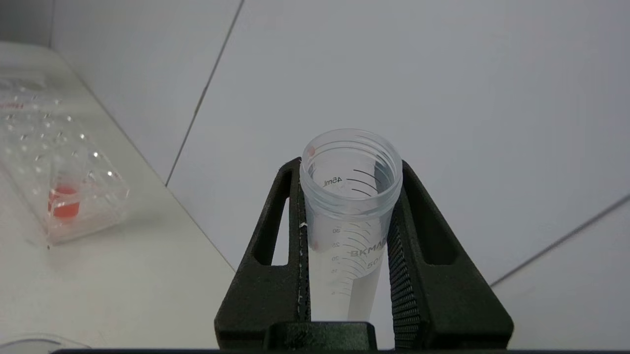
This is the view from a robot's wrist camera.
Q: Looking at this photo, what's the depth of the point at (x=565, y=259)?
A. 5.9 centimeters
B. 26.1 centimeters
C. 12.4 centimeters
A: B
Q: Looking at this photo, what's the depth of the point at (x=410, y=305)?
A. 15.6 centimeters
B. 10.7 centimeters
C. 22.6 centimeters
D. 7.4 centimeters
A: B
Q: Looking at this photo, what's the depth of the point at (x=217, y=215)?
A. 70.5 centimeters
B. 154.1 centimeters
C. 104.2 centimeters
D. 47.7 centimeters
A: D
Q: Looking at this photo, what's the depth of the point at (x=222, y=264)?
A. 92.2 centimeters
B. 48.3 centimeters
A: B
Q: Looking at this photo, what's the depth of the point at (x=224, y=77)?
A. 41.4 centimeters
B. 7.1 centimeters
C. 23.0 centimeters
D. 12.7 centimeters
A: A
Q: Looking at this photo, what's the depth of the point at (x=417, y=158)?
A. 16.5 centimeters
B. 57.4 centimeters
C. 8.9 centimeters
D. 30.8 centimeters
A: D
